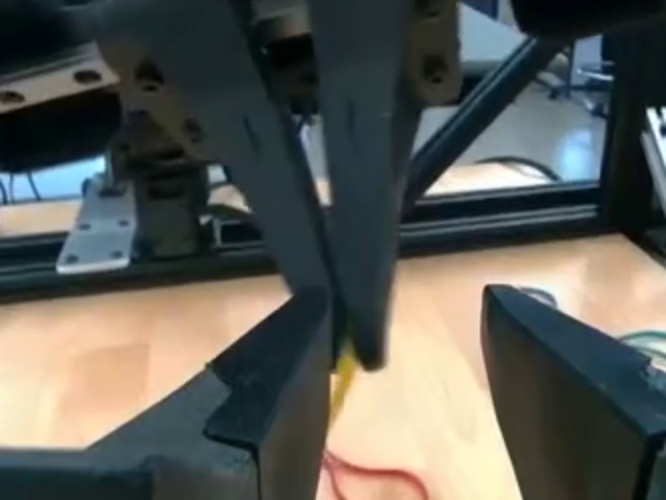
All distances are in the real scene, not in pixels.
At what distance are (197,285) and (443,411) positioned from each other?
20.9 cm

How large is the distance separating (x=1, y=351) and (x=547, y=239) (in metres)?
0.403

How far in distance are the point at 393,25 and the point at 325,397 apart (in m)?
0.069

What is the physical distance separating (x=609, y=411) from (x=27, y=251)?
19.93 inches

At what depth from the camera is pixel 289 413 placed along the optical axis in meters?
0.071

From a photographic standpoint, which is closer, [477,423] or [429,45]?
[429,45]

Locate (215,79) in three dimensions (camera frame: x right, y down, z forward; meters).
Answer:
(-0.023, -0.033, 0.125)

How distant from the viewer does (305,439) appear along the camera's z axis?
0.080m

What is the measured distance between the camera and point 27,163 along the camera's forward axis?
0.176 m

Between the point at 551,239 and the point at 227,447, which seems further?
the point at 551,239

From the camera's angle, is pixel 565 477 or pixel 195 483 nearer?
pixel 195 483

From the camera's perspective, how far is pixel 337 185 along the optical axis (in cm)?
11.9

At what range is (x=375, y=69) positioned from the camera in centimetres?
12.0

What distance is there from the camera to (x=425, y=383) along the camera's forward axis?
0.376 meters

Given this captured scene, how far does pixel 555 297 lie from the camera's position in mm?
448

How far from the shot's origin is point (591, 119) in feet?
10.374

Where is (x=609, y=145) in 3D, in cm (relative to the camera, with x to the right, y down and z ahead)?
(21.8, -8.3, 50.3)
